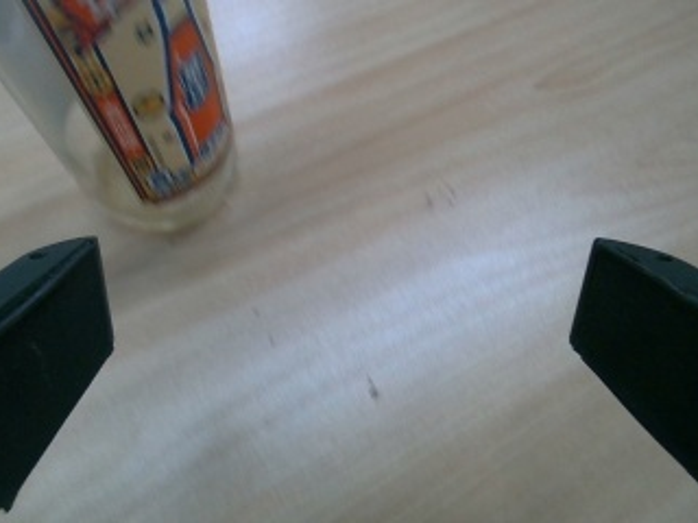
> What distance is the spot at pixel <160, 362> from the camera at?
A: 8.3 centimeters
B: 16.0 centimeters
B
> camera to the spot at pixel <149, 238> distance pls
A: 18.0 centimeters
B: 35.9 centimeters
C: 71.7 centimeters
A
> Check if the spot at pixel <374, 210> is closer to camera than the spot at pixel <94, 51>.
A: No
B: Yes
A
> From where this photo was taken, how far away is the spot at pixel <9, 181>?
A: 9.4 centimeters
B: 37.5 centimeters
C: 18.8 centimeters
D: 4.7 centimeters
C
> farther from camera: the spot at pixel <648, 221> than the spot at pixel <666, 332>?
A: Yes
B: No
A
> Please determine how far apart the spot at pixel <648, 221> and the spot at pixel <94, 51> are.
A: 10.3 centimeters
B: 5.2 centimeters
C: 20.4 centimeters
C
